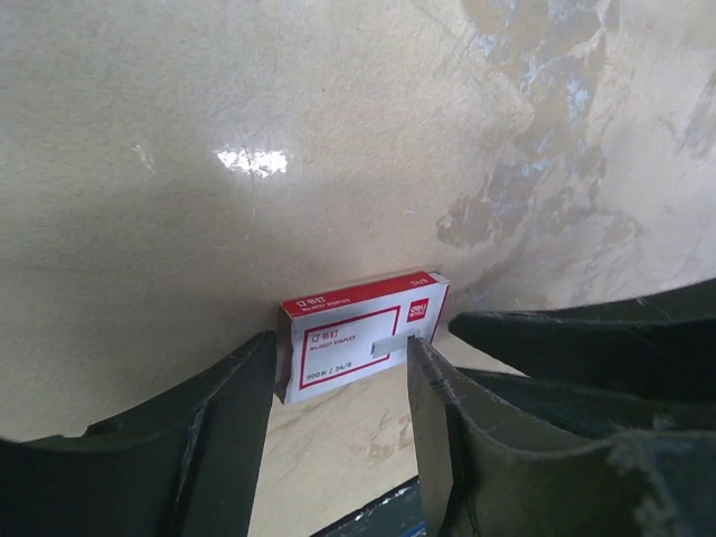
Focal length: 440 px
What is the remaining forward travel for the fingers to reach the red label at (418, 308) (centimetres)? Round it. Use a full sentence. In the gripper's forward direction, the gap from the tips to the red label at (418, 308) measures 3 cm.
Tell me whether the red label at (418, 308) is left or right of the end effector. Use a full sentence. Relative to my fingers, the red label at (418, 308) is on my right.
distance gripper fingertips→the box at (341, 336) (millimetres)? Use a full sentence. The box at (341, 336) is located 10 mm from the end effector's fingertips.
